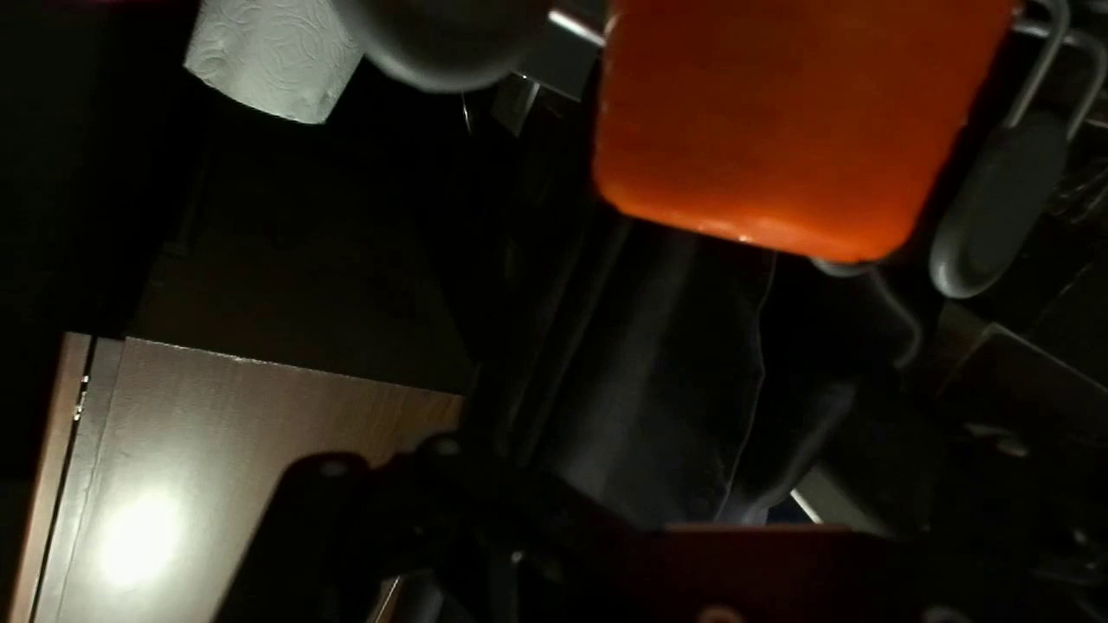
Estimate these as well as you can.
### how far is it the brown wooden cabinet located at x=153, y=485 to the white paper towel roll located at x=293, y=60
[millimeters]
approx. 440 mm

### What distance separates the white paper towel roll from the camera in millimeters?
approx. 544 mm

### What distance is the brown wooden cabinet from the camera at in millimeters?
approx. 637 mm

